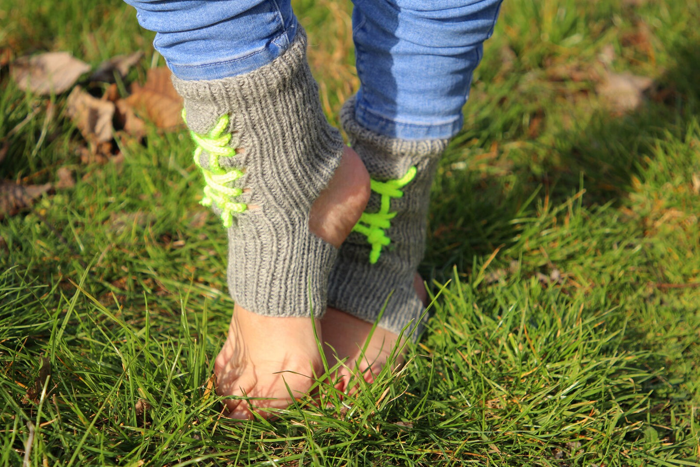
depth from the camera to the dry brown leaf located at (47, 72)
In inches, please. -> That's 47.3 in.
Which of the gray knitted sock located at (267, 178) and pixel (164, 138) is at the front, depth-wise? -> The gray knitted sock located at (267, 178), I think.
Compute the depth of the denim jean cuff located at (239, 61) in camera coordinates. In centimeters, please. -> About 69.1 cm.
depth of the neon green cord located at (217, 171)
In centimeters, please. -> About 75.1 cm.
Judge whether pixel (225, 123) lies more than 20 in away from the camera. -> Yes.
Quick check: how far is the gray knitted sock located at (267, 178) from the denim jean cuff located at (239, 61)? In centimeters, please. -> Roughly 10.8 cm in a straight line.
